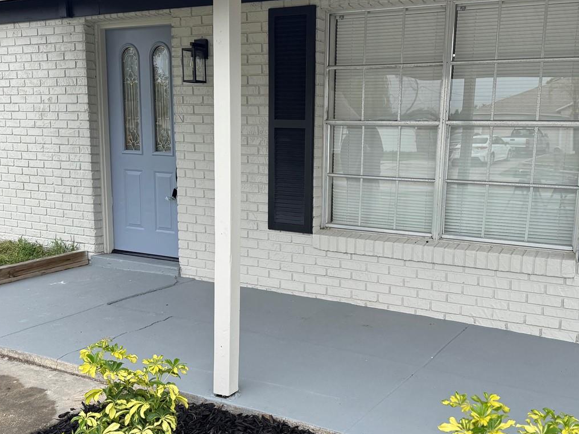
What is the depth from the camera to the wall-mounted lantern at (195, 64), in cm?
492.0
